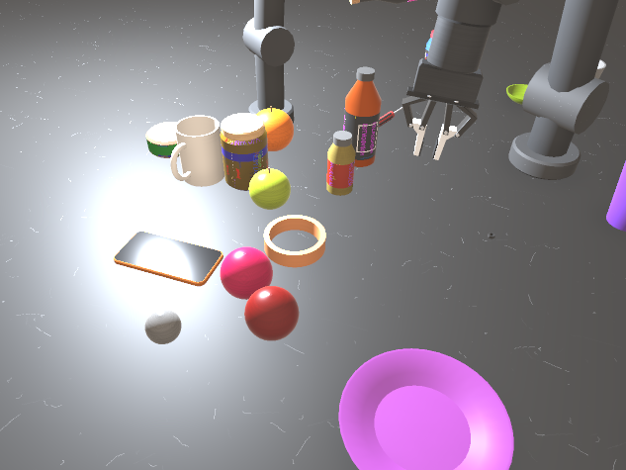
<question>The ball at x=163, y=327 and the jar at x=243, y=148: which is further from the camera?
[1] the jar
[2] the ball</question>
<answer>[1] the jar</answer>
<question>Point x=506, y=359 and point x=480, y=468: which is further from the camera?
[1] point x=506, y=359
[2] point x=480, y=468</question>
<answer>[1] point x=506, y=359</answer>
<question>Point x=487, y=352 and point x=201, y=212: which is further from the camera?
[1] point x=487, y=352
[2] point x=201, y=212</question>
<answer>[2] point x=201, y=212</answer>
<question>Point x=49, y=206 and point x=0, y=272: which is further from the camera?
[1] point x=49, y=206
[2] point x=0, y=272</question>
<answer>[1] point x=49, y=206</answer>
<question>How far back from the lens is point x=613, y=225?
[1] 48.8 centimeters
[2] 81.0 centimeters
[3] 29.4 centimeters</question>
<answer>[2] 81.0 centimeters</answer>
<question>Estimate the distance that separates the jar at x=243, y=148 and the ball at x=163, y=327.
[1] 21.1 centimeters
[2] 33.2 centimeters</question>
<answer>[2] 33.2 centimeters</answer>
